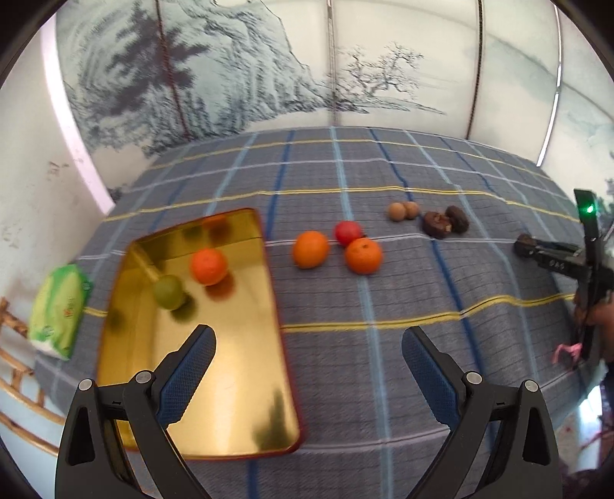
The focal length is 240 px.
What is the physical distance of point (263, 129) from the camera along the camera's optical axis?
2.228 feet

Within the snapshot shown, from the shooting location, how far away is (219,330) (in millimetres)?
214

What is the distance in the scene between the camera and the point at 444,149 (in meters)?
0.480

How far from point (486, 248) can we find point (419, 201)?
0.128 m

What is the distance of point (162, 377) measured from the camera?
64 mm

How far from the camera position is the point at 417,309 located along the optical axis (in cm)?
21.5

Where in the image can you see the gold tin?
(269, 292)

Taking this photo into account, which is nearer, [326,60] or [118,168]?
[326,60]

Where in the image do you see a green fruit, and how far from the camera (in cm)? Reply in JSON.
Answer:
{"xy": [168, 292], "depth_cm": 21.0}

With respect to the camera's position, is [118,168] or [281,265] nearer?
[281,265]

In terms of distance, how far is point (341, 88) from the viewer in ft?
1.922

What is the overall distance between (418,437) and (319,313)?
0.486ft

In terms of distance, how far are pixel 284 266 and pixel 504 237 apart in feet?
1.090

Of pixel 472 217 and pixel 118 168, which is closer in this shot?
pixel 472 217

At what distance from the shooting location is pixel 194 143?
0.599 metres

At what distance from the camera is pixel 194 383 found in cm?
7.9

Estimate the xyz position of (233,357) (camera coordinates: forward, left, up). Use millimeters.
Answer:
(196, 68, -89)

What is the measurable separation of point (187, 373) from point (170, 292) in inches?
6.50

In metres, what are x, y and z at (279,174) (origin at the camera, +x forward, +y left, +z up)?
(0.401, 0.051, 0.152)
